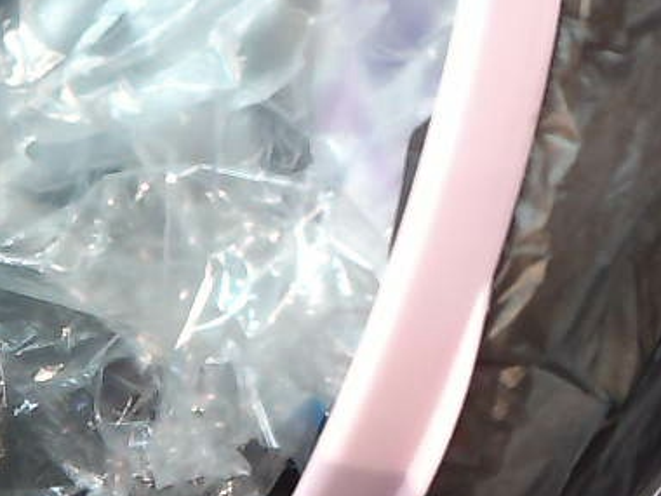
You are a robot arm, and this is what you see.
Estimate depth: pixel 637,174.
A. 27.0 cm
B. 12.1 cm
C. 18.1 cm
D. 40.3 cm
B.
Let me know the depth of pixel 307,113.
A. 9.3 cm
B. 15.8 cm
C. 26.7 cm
B.
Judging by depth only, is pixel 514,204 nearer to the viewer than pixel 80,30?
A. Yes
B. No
A.
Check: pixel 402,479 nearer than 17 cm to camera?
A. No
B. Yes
B.
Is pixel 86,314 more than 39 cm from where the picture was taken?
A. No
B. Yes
A.
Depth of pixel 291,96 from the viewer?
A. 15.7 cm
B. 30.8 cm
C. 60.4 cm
A.
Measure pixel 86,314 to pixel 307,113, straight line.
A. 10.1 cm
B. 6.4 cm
A.
